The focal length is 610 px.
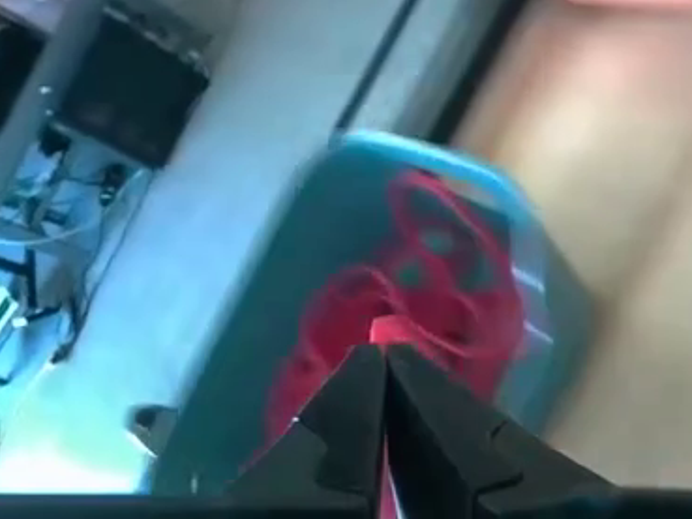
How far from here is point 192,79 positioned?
2.585 metres

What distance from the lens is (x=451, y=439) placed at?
69mm

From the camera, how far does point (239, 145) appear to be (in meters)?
2.224

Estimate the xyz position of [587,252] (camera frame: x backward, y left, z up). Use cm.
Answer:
(-19.2, -7.6, 0.2)

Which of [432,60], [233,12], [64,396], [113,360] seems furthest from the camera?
[233,12]

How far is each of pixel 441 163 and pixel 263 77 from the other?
2236mm

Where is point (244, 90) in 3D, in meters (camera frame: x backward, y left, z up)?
(-2.354, 0.394, 0.653)

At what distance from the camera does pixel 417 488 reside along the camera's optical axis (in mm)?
80

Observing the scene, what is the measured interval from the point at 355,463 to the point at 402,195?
0.503 ft

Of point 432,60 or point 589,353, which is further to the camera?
point 432,60

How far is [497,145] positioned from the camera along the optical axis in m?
0.232

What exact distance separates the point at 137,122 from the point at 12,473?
1636mm

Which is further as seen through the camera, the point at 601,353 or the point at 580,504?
the point at 601,353

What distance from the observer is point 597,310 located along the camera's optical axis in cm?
18.3

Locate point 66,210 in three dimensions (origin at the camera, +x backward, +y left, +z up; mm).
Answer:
(-3068, 1431, 249)

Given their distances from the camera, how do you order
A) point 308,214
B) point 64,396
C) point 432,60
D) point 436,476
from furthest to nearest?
point 64,396
point 432,60
point 308,214
point 436,476

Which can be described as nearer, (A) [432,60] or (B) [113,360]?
(A) [432,60]

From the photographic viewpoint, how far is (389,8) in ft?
6.091

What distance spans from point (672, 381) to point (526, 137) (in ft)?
0.332

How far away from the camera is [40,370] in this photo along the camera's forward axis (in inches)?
109.65

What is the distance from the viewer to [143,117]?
2527mm

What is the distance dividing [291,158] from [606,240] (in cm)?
180.1

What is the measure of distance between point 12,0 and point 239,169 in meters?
1.420
